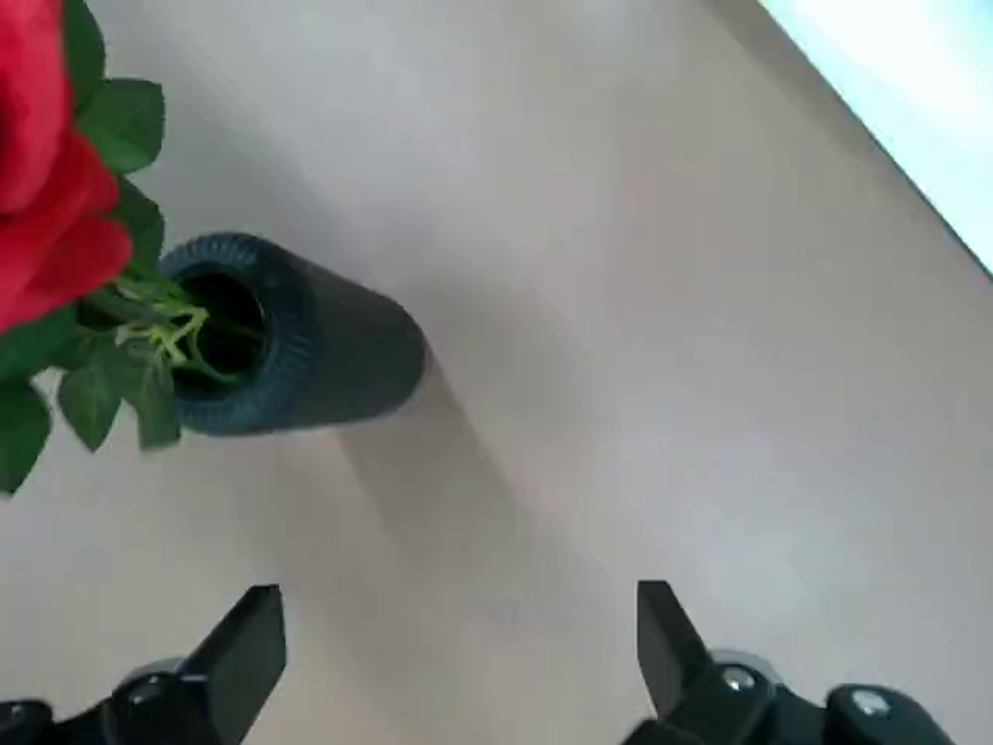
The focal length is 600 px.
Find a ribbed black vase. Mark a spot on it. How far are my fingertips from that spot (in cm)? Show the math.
Where the fingertips would meet: pixel (465, 585), depth ≈ 15.6 cm
Ribbed black vase: pixel (335, 356), depth ≈ 32.2 cm
Forward = object depth − fingertip depth = 32.2 − 15.6 = 16.6 cm
Right of the fingertips ≈ -7.9 cm
Down from the fingertips ≈ -6.5 cm
Total distance = √(forward² + right² + down²) = √(16.6² + (-7.9)² + (-6.5)²) = 19.5 cm
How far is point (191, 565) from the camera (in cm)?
47.9
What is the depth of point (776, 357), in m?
0.422
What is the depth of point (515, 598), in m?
0.443
